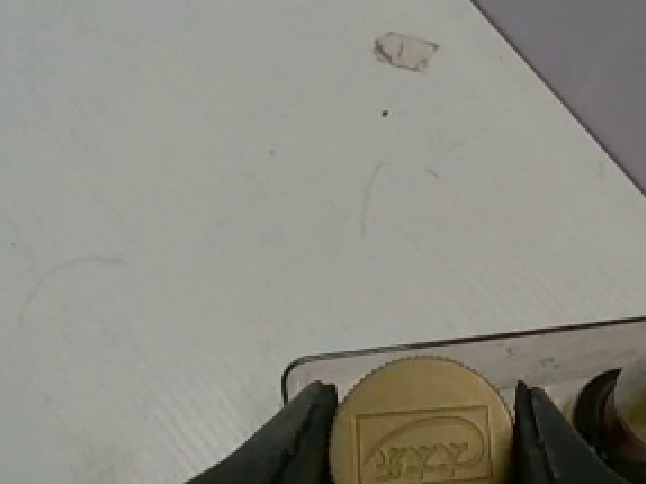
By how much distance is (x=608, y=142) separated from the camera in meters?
0.42

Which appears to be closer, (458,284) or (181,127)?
(458,284)

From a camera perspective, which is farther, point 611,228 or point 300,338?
point 611,228

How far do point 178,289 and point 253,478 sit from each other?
26.9cm

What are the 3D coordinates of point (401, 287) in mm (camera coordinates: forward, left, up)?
(376, -34, -19)

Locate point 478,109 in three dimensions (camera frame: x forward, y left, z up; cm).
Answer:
(42.5, -7.5, 6.4)

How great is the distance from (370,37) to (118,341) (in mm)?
191

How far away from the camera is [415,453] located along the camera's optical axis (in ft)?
0.42

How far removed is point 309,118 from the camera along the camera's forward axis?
41.2 centimetres

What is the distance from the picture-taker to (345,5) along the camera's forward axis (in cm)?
44.7

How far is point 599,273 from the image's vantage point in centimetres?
38.8

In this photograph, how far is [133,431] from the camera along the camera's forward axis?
338 mm

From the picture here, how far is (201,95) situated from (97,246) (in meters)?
0.09

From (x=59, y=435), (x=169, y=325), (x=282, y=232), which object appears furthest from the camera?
(x=282, y=232)

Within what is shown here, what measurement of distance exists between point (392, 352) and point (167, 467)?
95 millimetres

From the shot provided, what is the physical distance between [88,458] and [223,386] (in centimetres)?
5.5

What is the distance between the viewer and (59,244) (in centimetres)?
37.1

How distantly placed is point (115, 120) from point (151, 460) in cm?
15.1

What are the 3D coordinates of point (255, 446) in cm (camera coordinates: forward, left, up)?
(11.6, 0.9, -2.7)

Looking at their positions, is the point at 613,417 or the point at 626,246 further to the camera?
the point at 626,246

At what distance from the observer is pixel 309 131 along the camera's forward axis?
40.9 centimetres

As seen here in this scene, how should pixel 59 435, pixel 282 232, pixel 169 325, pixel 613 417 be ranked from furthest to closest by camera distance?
pixel 282 232 → pixel 169 325 → pixel 59 435 → pixel 613 417

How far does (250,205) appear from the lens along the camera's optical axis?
0.39 metres
